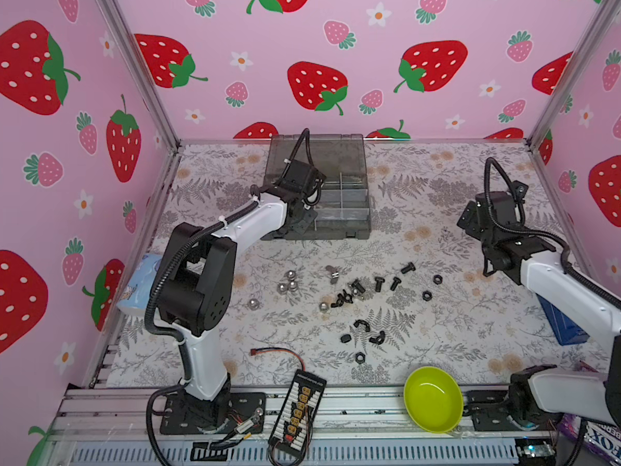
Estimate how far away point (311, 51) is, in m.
1.031
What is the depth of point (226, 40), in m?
1.011
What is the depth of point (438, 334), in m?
0.856
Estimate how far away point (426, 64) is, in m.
1.063
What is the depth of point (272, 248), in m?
0.994
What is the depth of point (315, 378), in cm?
78.6
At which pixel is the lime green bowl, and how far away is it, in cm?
(433, 399), 76.6 cm
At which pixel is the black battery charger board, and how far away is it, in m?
(299, 409), 0.737 m
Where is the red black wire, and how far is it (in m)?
(252, 351), 0.832 m
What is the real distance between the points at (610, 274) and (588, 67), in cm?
54.0
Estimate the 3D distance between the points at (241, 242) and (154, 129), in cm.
78.6
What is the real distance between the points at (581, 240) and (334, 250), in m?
0.695
